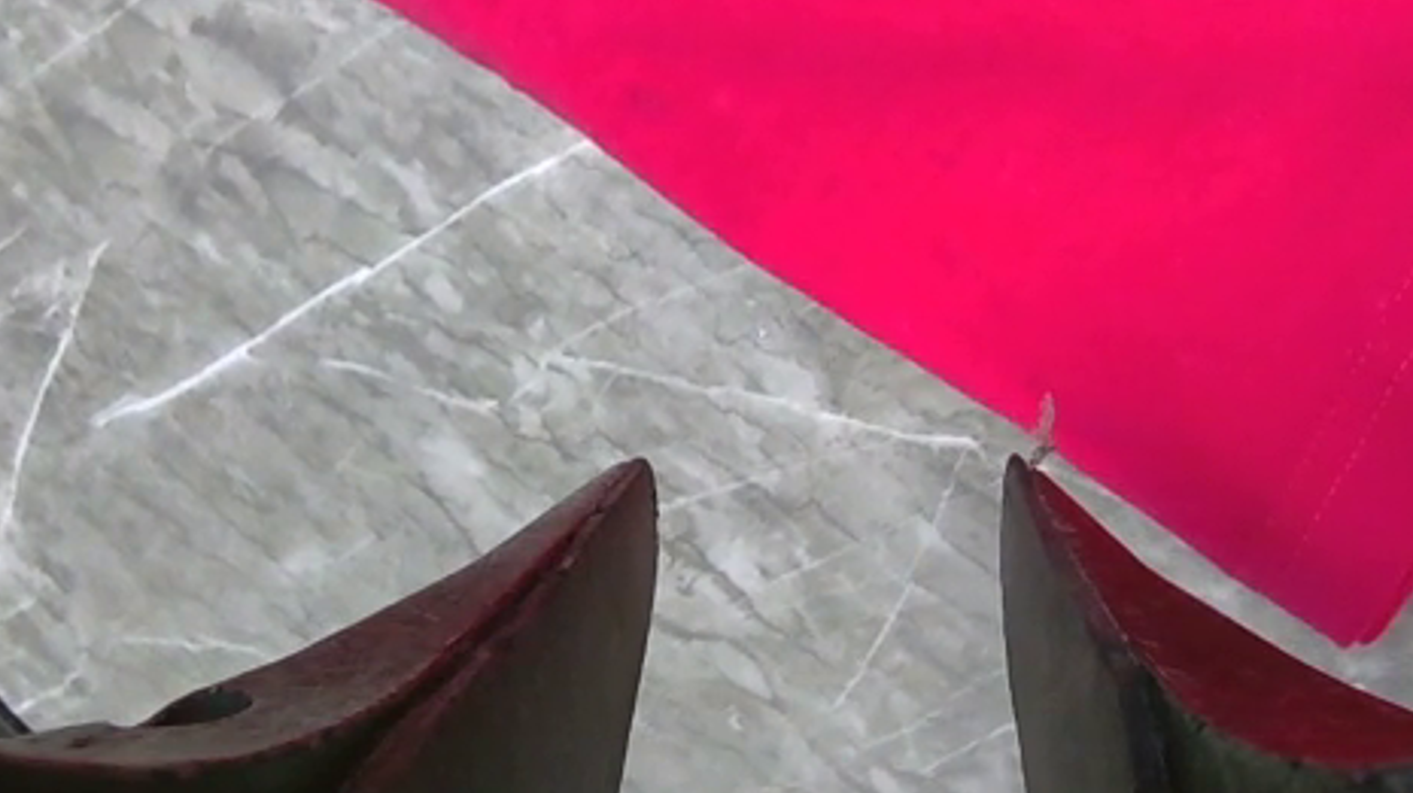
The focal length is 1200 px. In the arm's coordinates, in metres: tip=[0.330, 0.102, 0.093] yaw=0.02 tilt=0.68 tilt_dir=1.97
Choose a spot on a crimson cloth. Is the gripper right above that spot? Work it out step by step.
Crimson cloth: at (1250, 37)
Spot straight below the gripper: (956, 348)
Gap right in the image ~ 0.047 m
Gap up in the image ~ 0.055 m
Image right, in the arm's axes = (cos(yaw), sin(yaw)) = (cos(0.02), sin(0.02)) = (1.000, 0.020)
Image up, in the arm's axes = (-sin(yaw), cos(yaw)) = (-0.020, 1.000)
Move = gap right * image right + gap up * image up = 0.047 * (1.000, 0.020) + 0.055 * (-0.020, 1.000) = (0.046, 0.056) m
Target = tip + move = (0.330, 0.102) + (0.046, 0.056) = (0.376, 0.158) m
Distance to move = sqrt(0.046**2 + 0.056**2) = 0.072 m
Lined up (within 0.02 m)? 0.072 >= 0.02, so no
